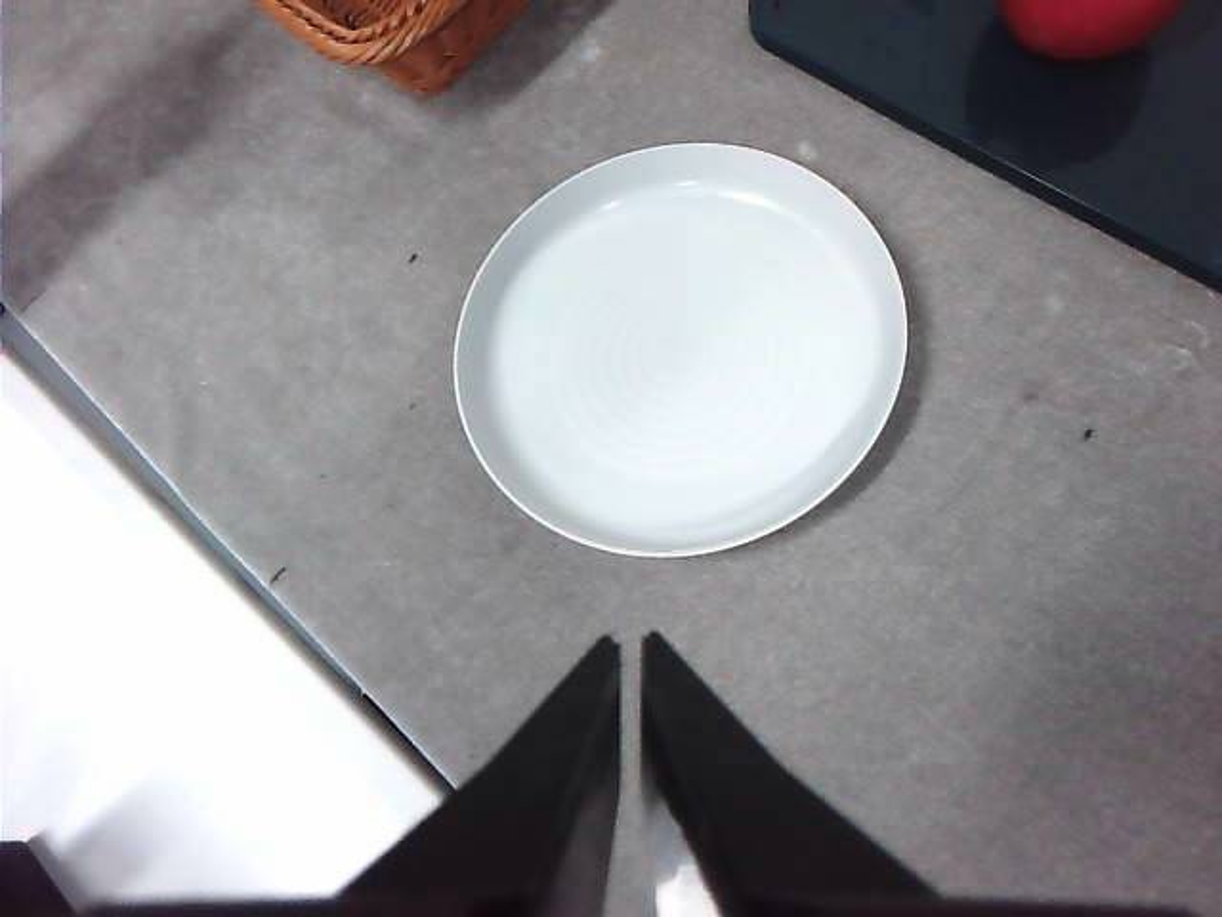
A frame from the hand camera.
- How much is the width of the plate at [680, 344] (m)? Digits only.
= 0.185
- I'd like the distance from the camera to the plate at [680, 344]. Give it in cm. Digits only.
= 36.5
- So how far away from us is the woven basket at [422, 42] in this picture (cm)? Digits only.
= 40.2
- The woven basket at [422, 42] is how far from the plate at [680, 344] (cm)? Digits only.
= 19.0
